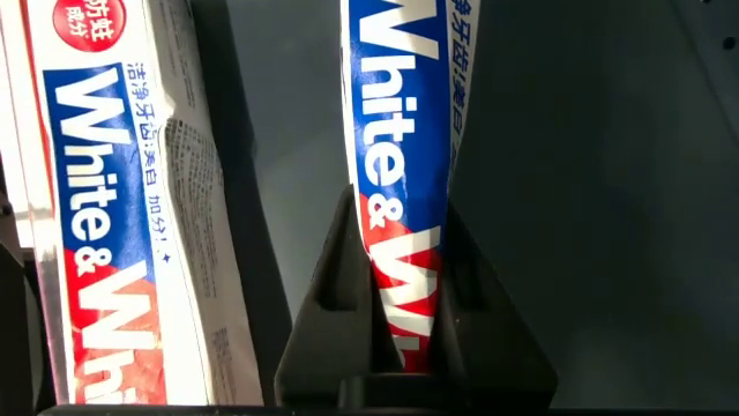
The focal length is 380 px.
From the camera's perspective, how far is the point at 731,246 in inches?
6.93

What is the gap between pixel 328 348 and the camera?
71 millimetres

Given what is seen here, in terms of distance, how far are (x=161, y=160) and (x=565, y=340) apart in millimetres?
179

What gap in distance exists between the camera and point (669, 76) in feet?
0.613

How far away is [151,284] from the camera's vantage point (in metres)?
0.109

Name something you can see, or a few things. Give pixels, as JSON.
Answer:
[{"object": "toothpaste box", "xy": [397, 116]}]

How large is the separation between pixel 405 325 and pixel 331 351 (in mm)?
22

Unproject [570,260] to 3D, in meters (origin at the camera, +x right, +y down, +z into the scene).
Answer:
(0.095, 0.026, 0.177)

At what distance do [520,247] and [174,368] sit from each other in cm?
14.8

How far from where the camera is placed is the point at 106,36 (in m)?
0.121

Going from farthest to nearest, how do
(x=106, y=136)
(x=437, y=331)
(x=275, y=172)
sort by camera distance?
(x=275, y=172)
(x=106, y=136)
(x=437, y=331)

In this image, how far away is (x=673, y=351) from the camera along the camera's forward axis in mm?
172

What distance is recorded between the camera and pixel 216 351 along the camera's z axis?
11.5cm

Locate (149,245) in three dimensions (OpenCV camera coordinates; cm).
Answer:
(-6.5, 1.2, 11.0)

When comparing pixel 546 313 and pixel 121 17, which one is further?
pixel 546 313

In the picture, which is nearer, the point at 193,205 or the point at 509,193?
the point at 193,205

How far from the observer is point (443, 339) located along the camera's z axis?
84mm

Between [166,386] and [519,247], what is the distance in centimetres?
15.1
